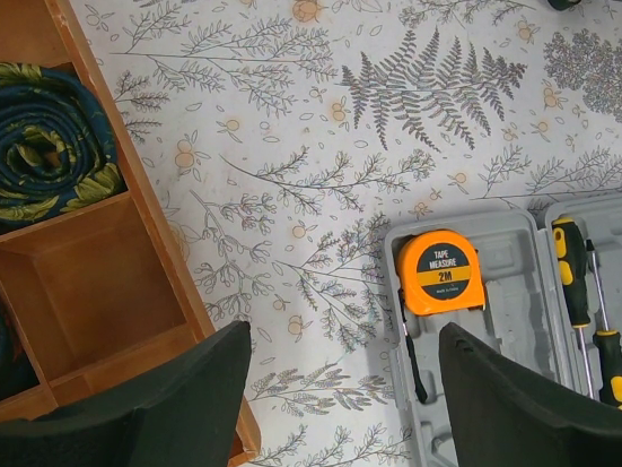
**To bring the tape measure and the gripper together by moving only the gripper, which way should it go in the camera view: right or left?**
right

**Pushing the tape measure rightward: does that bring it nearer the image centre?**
no

